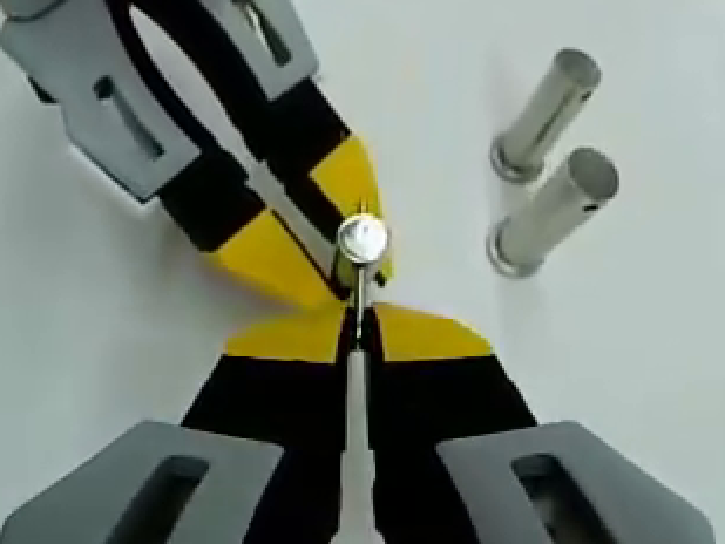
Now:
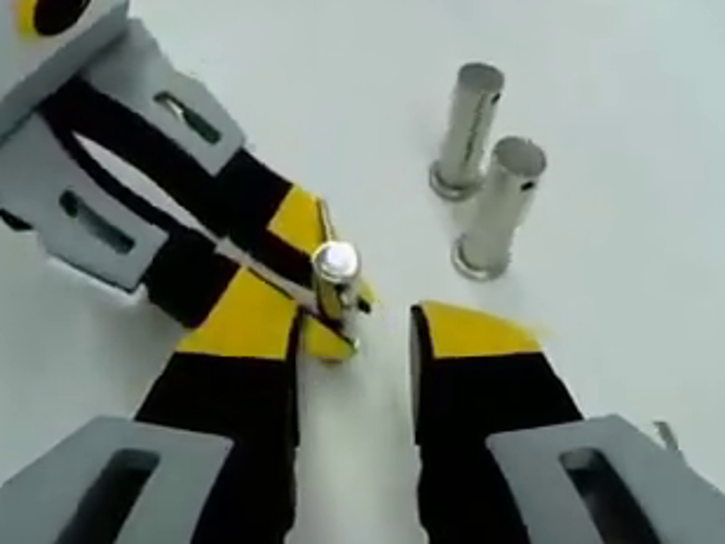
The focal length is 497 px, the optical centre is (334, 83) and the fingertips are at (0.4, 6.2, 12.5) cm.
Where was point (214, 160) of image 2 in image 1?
[276, 84]
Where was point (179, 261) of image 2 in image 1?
[204, 183]
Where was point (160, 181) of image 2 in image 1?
[215, 91]
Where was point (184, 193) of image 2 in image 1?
[235, 111]
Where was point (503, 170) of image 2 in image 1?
[571, 182]
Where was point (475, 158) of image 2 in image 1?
[544, 145]
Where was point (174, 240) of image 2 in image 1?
[206, 159]
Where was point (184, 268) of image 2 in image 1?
[207, 192]
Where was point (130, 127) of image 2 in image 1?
[197, 24]
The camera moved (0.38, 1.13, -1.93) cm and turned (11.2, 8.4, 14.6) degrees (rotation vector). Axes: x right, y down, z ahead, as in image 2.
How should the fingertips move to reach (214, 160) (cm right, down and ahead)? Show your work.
Same point in image 1: (276, 84)
Lens distortion: small
With the camera's turn undone = (276, 84) rotated by (-11.2, -8.4, -14.6) degrees = (214, 208)
Disparity in y = 208 - 160 = 48 px
Pixels from centre = 208 - 83 = 125 px
Depth = (focal length * move down - pixels from centre * move ahead) / disparity = (497 * 1.13 - 125 * (-1.93)) / 48 = (561.61 - (-241.25)) / 48 = 802.86 / 48 = 16.7 cm
Right of the camera = (x - centre x) * depth / focal length = (214 - 334) * 16.7 / 497 = -4.0 cm
Down from the camera = (y - centre y) * depth / focal length = (160 - 83) * 16.7 / 497 = 2.6 cm
From the fingertips = (right, down, depth) - fingertips = (-4.0, 2.6, 16.7) - (0.4, 6.2, 12.5) = (-4.4, -3.6, 4.2) cm
Is that point where the fingertips would close? no
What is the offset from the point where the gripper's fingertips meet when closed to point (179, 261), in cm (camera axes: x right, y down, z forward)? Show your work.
Same point in image 1: (204, 183)
Lens distortion: too large to triangulate
Estimated depth: about 13.2 cm
Right of the camera: about -4.5 cm
Down from the camera: about 5.2 cm
From the fingertips = (right, down, depth) - fingertips = (-4.5, 5.2, 13.2) - (0.4, 6.2, 12.5) = (-4.9, -1.0, 0.7) cm
Is that point where the fingertips would close? maybe
